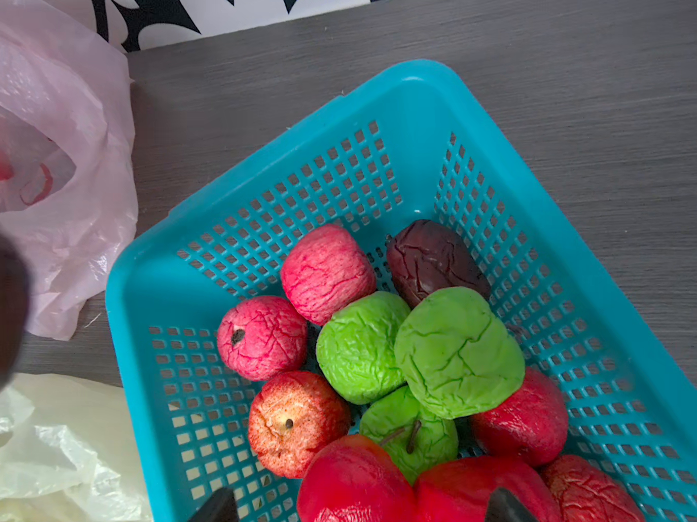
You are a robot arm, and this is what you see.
Judging by the camera image, is 'the gripper is not to the left of the red apple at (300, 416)' true or false? Answer: true
If the right side of the image is trimmed away right up to the gripper, is the red apple removed? Answer: no
